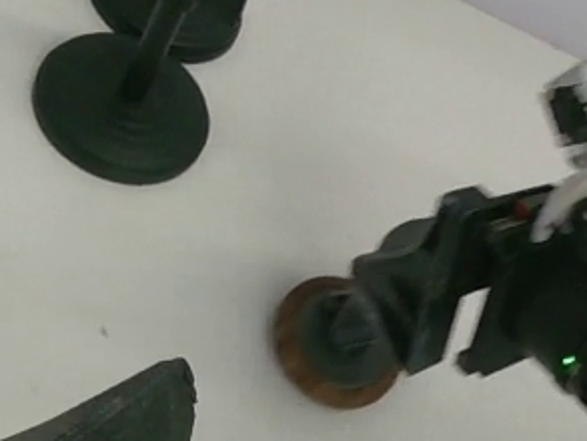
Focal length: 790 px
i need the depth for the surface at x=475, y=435 From the lens, the surface at x=475, y=435 is about 55.2cm away.
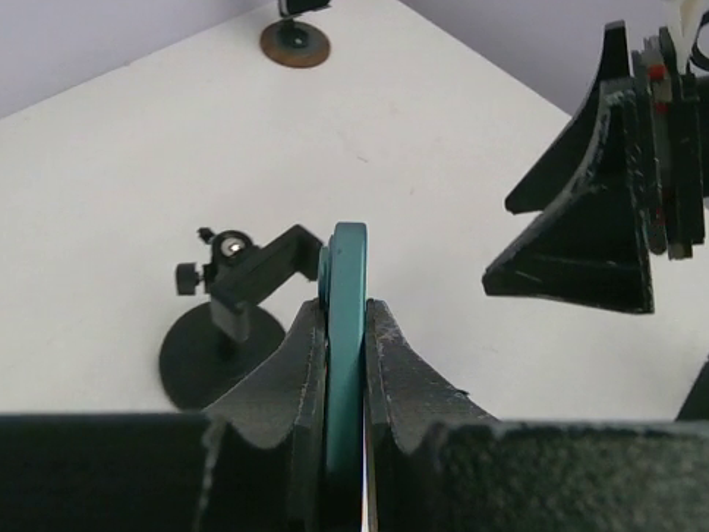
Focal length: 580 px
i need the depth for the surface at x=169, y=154 From the lens, the surface at x=169, y=154 is about 61.3cm away.
